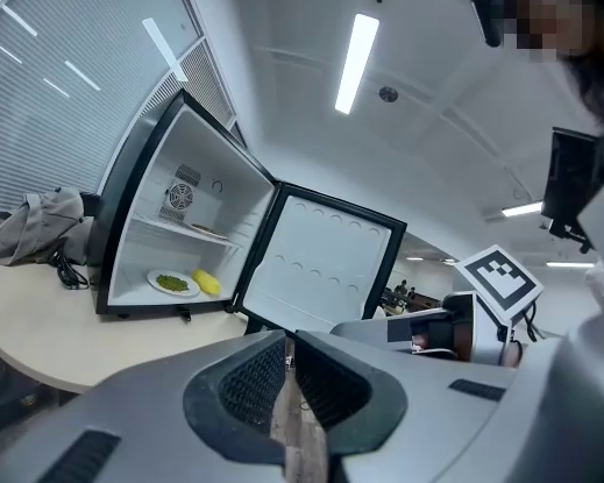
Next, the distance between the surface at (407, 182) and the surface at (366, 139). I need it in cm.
108.8 centimeters.
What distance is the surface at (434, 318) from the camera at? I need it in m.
0.112 meters.
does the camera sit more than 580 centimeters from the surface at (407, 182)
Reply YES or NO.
NO.
